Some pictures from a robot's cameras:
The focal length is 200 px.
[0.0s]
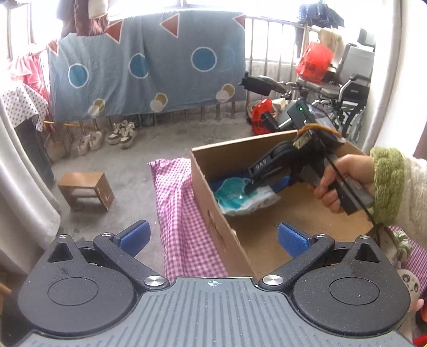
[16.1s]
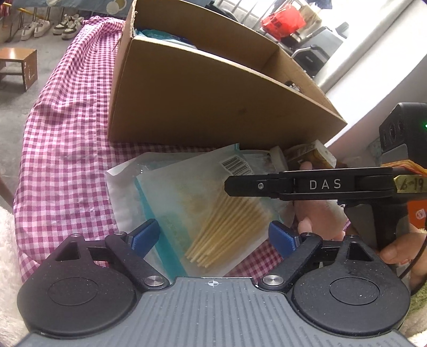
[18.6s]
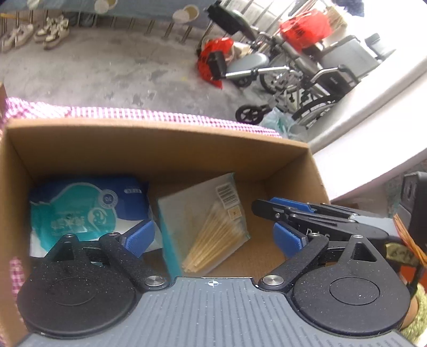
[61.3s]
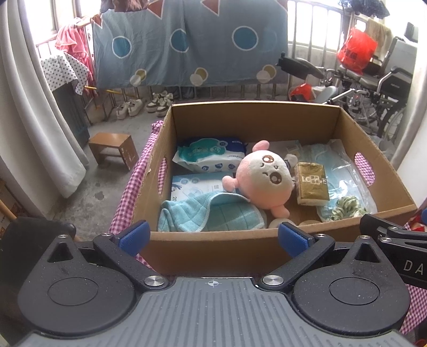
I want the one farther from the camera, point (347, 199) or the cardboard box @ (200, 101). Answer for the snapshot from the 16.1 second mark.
Probably the cardboard box @ (200, 101).
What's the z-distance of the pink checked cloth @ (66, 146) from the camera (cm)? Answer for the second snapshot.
Roughly 15.1 centimeters.
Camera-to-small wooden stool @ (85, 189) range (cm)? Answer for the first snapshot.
I'd say 91.2 centimeters.
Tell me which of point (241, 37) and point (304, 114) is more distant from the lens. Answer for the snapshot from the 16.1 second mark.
That's point (241, 37).
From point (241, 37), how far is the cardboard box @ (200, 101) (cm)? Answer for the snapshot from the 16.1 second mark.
approx 31.5 centimeters
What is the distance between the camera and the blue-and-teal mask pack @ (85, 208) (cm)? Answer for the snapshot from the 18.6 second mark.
I'd say 15.8 centimeters.
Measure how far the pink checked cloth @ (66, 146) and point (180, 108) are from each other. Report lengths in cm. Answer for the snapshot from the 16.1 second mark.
11.7 centimeters or so.
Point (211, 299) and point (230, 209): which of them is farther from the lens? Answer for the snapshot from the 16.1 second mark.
Point (230, 209) sits farther back.
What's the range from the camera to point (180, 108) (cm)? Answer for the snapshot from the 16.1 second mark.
Depth: 17.0 centimeters.
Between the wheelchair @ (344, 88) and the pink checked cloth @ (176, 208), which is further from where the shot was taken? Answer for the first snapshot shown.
The wheelchair.
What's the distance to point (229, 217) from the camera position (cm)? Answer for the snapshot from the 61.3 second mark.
Point (229, 217) sits about 27.5 centimeters away.
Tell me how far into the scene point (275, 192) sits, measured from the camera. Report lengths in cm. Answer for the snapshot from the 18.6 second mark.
It's roughly 31.7 centimeters from the lens.
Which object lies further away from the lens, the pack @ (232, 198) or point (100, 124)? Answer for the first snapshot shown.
It's point (100, 124).
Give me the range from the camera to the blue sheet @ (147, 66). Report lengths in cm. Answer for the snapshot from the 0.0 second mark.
Its depth is about 130.9 centimeters.
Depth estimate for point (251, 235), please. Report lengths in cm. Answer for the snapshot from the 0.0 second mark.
32.6 centimeters from the camera.
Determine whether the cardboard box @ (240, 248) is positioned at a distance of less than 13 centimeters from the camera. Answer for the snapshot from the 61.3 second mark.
no
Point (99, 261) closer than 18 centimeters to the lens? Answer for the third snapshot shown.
yes
